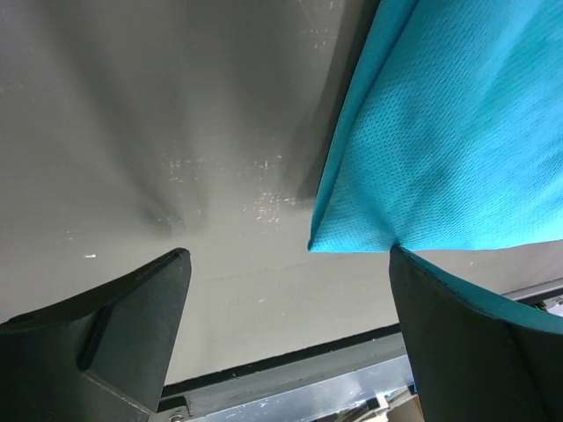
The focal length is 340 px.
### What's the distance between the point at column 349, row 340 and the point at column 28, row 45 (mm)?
From the point at column 349, row 340 to the point at column 28, row 45 it is 399 mm.

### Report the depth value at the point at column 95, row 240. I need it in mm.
Seen from the camera, the point at column 95, row 240 lies at a depth of 143 mm.

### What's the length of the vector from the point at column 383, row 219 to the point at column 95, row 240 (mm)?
A straight line from the point at column 383, row 219 to the point at column 95, row 240 would be 121 mm long.

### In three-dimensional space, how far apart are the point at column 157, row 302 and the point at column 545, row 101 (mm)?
The point at column 157, row 302 and the point at column 545, row 101 are 156 mm apart.

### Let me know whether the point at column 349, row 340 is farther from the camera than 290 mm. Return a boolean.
True

